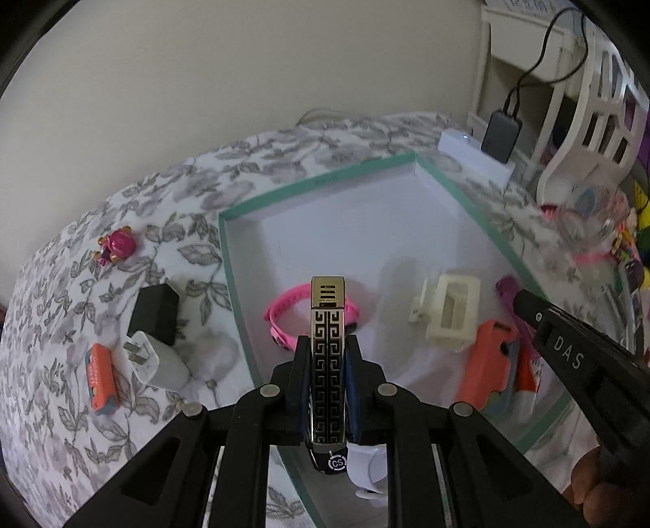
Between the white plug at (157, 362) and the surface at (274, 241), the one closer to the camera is the white plug at (157, 362).
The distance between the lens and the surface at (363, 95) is 14 inches.
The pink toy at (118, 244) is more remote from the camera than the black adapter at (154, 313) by 2 inches.
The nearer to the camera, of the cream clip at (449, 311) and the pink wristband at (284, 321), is the cream clip.
